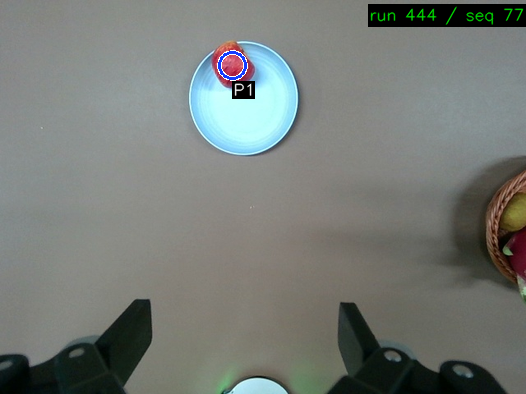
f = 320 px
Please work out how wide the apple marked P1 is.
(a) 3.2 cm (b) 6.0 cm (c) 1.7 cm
(b) 6.0 cm
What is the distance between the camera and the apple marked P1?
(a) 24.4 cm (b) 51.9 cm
(b) 51.9 cm
